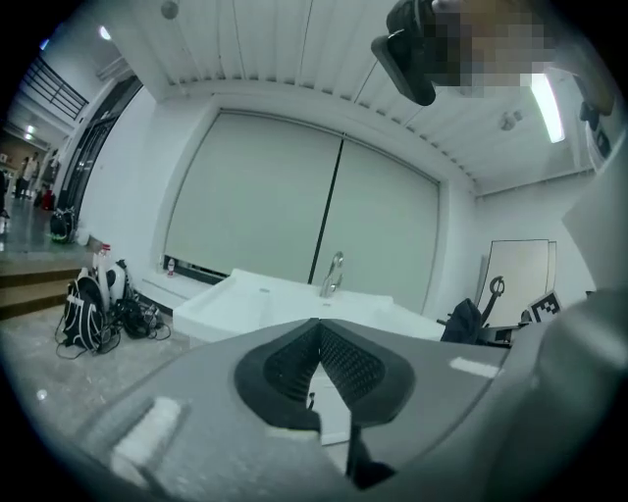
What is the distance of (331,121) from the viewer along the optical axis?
1497mm

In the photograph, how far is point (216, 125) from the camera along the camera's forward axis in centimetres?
135.9

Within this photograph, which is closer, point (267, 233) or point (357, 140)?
point (267, 233)

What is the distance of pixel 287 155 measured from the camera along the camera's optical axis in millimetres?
1525

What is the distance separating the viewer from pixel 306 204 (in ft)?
5.078

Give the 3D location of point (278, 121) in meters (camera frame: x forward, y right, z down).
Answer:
(1.514, -0.467, -1.613)

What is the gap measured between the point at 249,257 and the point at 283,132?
1.531m

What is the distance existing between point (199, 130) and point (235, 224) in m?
1.269

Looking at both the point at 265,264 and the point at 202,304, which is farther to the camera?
the point at 265,264

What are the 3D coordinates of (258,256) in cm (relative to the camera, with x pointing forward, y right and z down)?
(144.6, -57.2, 8.9)

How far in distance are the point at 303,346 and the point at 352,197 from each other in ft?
5.756

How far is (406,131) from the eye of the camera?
155.5 cm

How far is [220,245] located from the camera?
1.373 meters

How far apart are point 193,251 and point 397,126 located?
9.688 feet

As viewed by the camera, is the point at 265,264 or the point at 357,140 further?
the point at 357,140

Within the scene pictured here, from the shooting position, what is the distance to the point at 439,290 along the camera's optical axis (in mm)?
1674

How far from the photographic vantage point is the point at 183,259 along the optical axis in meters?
1.284

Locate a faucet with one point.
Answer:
(334, 275)
